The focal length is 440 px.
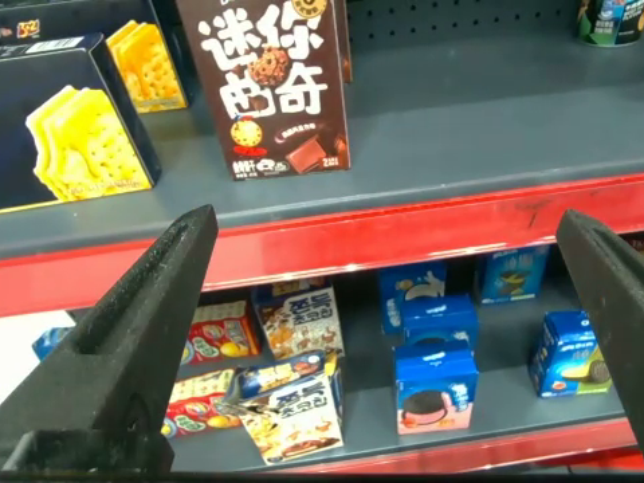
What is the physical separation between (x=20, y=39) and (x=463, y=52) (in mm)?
420

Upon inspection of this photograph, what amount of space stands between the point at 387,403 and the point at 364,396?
0.034 m

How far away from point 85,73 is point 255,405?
359 millimetres

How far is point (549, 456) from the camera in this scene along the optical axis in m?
0.592

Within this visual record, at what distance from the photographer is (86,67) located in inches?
10.97

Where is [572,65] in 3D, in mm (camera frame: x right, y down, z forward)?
(250, -176, 427)

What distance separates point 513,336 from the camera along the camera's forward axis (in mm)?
656

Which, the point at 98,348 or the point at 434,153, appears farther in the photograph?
the point at 434,153

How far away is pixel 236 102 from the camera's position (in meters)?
0.288

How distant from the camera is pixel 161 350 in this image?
0.092m

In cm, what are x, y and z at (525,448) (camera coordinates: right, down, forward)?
(27.5, 28.1, 57.6)

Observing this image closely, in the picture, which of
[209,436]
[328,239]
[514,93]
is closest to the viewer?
[328,239]

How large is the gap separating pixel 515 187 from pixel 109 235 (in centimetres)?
27.5

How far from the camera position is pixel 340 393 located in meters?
0.555

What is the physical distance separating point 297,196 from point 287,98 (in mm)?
64

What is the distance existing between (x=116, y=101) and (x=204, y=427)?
463 millimetres

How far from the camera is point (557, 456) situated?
593 millimetres

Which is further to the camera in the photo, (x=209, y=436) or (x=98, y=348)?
(x=209, y=436)

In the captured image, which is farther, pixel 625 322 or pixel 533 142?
pixel 533 142

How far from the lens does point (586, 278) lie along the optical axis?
0.107 meters

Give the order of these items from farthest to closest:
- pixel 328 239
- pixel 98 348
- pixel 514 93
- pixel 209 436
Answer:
pixel 209 436
pixel 514 93
pixel 328 239
pixel 98 348

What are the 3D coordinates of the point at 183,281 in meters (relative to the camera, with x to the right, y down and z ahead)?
(-0.032, 0.009, 0.104)

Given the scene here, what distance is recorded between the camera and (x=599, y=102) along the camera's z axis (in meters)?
0.364
